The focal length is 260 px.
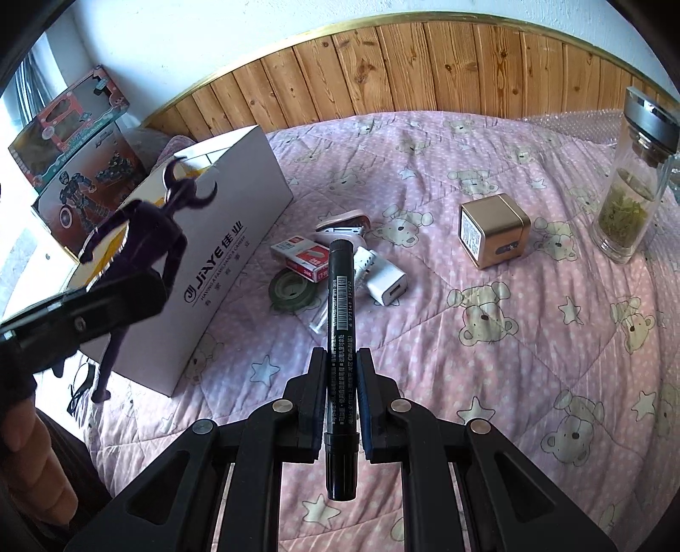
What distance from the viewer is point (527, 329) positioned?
0.548 ft

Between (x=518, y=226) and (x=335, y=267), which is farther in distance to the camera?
(x=518, y=226)

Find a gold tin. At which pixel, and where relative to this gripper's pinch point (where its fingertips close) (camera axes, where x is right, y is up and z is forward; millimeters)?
(493, 232), offset (121, 81, 49)

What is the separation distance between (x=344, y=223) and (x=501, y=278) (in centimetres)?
16.4

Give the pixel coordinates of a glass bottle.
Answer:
(633, 183)

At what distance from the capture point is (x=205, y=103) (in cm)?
53.3

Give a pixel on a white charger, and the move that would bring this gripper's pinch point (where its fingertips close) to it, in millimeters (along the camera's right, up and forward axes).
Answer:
(389, 287), offset (38, 37, 76)

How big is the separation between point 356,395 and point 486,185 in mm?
295

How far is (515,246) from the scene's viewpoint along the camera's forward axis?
0.625 feet

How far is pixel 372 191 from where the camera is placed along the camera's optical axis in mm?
312

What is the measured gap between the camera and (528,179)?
258 mm

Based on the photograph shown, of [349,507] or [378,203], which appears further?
[378,203]

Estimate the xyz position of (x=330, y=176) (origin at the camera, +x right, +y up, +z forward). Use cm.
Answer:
(-1.3, 16.4, 35.9)

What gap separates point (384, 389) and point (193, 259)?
21.6 cm

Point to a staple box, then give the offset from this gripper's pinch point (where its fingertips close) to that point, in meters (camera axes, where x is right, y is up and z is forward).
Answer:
(300, 257), offset (-0.038, 0.065, 0.111)

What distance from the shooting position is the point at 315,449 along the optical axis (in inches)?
2.68

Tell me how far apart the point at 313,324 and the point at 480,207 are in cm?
17.8

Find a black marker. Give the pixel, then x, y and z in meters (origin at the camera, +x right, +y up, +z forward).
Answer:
[340, 361], at (0.000, -0.033, 0.114)

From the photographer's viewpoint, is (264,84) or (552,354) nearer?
(552,354)

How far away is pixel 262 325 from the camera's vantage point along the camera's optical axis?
24.0 centimetres

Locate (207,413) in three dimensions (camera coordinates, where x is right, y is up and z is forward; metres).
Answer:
(-0.123, -0.116, 0.200)

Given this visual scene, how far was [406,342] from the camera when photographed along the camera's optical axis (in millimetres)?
194
